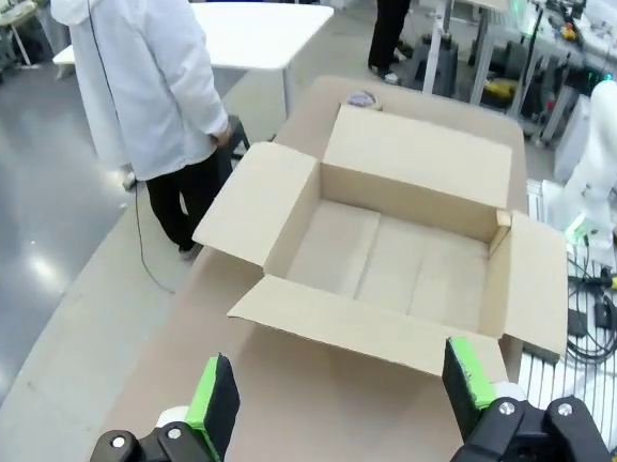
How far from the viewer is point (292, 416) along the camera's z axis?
518mm

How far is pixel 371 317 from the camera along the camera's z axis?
493mm

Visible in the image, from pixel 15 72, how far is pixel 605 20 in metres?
5.57

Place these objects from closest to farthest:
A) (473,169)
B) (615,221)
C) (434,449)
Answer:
(434,449) < (473,169) < (615,221)

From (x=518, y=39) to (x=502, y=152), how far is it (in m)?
1.63

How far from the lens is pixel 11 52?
3.24 m

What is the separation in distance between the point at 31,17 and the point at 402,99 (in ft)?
14.00

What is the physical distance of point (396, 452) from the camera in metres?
0.48

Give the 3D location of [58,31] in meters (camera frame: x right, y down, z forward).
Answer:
(-2.218, -1.794, 2.605)

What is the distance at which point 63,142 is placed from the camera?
2.37 m

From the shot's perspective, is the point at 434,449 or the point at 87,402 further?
the point at 87,402

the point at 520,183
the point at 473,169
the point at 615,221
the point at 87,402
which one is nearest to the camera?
the point at 473,169

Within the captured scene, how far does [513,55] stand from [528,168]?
0.92m

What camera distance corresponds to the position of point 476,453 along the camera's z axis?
7.5cm

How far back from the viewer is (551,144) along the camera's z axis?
2231mm

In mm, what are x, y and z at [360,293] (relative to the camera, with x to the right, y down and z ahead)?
(88, 105, 640)

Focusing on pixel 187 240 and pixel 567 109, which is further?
pixel 567 109

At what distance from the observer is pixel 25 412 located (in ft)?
4.12

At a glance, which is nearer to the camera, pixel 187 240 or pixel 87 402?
pixel 87 402

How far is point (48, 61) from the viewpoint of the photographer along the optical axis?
3.36 meters

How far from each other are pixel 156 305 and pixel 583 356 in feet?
5.18

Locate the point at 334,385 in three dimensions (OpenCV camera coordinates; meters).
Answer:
(0.038, 0.231, 0.547)

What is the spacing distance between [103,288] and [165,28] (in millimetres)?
1315
